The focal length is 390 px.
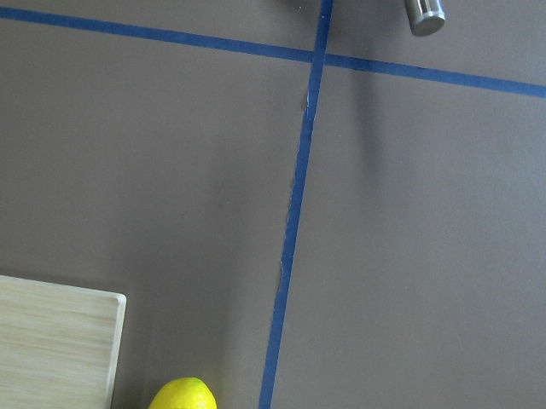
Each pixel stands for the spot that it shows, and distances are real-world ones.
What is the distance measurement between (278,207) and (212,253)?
2.72 inches

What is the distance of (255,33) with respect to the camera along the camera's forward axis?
1.142 ft

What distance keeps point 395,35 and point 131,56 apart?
0.23 m

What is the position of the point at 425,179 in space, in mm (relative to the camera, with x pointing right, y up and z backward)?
(131, 21, -342)

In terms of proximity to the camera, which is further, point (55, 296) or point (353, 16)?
point (353, 16)

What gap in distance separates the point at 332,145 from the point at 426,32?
5.00 inches

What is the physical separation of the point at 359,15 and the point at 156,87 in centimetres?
19.0

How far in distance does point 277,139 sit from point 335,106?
0.06 m

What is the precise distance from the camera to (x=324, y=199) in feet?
1.12

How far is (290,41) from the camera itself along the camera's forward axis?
34.8 centimetres

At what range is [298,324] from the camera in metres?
0.34

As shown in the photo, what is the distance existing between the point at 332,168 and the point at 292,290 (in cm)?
11.2

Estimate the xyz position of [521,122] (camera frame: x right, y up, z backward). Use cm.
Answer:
(21.7, 7.1, -34.5)

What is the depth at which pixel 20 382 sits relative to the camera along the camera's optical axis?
1.057 feet

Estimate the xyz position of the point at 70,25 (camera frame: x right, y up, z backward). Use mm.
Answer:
(-181, 157, -349)

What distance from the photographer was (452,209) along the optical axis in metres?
0.34

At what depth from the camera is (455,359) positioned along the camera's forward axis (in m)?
0.34

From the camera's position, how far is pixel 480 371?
1.100 feet

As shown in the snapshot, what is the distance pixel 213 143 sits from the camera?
0.34m
